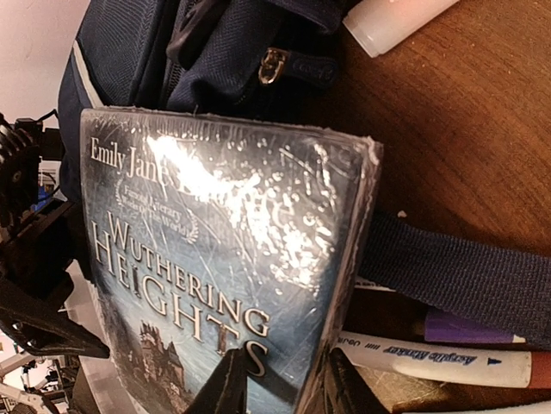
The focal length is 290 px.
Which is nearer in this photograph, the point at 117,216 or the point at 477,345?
the point at 477,345

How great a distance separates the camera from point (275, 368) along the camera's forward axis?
3.32 inches

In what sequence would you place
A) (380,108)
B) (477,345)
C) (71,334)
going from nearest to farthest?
1. (477,345)
2. (380,108)
3. (71,334)

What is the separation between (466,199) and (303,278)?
0.196 feet

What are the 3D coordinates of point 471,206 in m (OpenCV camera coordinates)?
(0.063, 0.001, 0.082)

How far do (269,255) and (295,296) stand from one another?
13mm

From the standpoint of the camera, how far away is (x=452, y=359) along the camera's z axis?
76 millimetres

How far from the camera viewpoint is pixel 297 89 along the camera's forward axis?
0.377 ft

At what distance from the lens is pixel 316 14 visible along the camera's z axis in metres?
0.075

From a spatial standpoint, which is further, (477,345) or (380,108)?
(380,108)

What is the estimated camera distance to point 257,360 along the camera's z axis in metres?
0.087

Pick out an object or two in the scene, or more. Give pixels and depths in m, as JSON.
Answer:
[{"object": "cover", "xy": [219, 250], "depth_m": 0.087}, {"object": "bag strap", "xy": [456, 267], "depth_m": 0.075}]

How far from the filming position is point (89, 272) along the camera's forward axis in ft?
0.600

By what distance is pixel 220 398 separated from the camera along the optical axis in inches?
2.44

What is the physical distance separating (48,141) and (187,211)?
1.710 ft

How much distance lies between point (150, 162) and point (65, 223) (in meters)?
0.129

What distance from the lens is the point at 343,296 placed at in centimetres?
7.7

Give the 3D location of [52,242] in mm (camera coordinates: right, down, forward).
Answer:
(-159, 26, 160)
